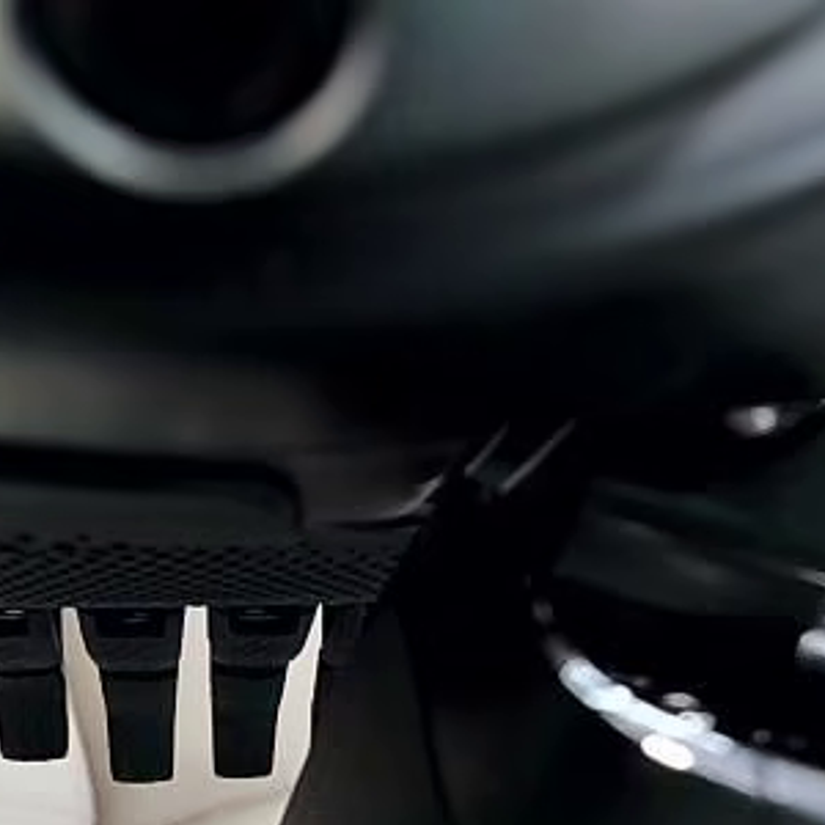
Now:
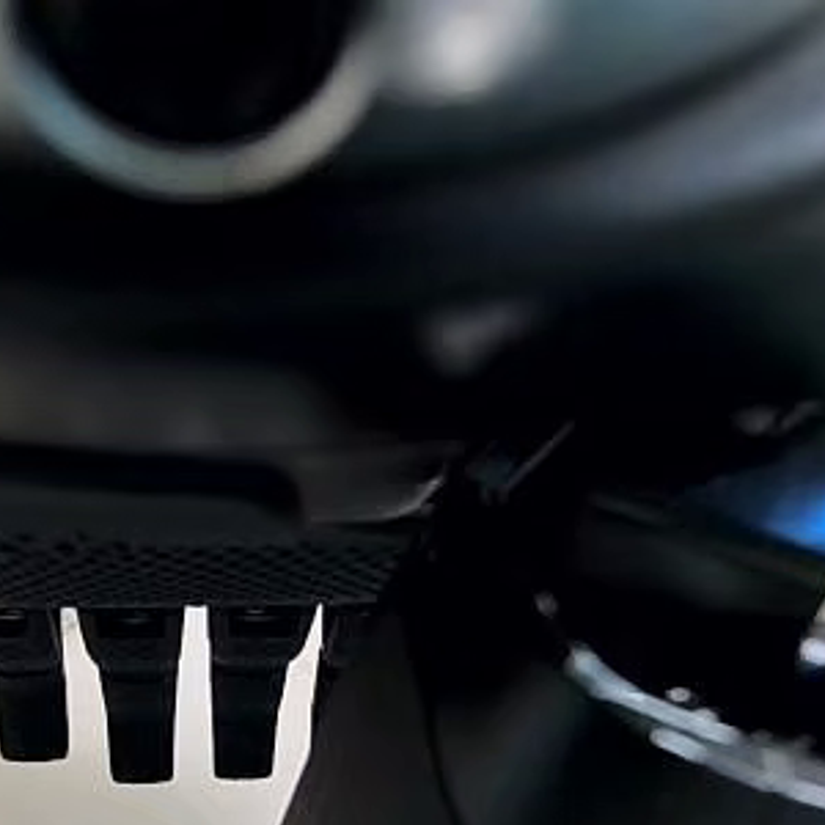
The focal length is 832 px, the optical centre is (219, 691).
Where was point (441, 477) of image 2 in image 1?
on the gripper
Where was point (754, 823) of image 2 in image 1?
on the gripper
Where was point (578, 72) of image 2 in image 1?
on the gripper
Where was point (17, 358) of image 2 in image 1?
on the gripper
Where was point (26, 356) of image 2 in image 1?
on the gripper
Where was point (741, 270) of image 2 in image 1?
on the gripper
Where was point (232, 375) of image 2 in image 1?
on the gripper
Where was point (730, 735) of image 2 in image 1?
on the gripper
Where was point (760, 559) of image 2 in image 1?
on the gripper
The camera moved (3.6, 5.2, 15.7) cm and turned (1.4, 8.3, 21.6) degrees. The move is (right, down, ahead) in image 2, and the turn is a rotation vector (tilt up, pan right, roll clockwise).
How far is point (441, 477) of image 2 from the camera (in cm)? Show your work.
Same point in image 1: it moves with the camera, so can't triangulate
Depth: about 6.2 cm
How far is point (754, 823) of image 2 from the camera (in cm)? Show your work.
Same point in image 1: it moves with the camera, so can't triangulate
Depth: about 5.6 cm
